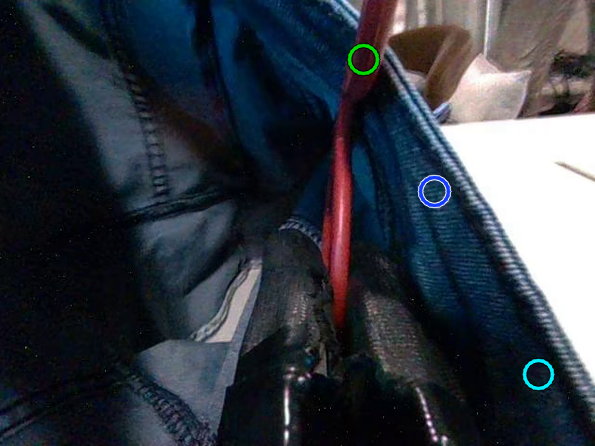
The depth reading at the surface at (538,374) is 5.6 centimeters.
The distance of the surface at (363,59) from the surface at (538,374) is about 5.6 centimeters.
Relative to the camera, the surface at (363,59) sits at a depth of 6.3 centimeters.
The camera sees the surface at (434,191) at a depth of 6.4 centimeters.
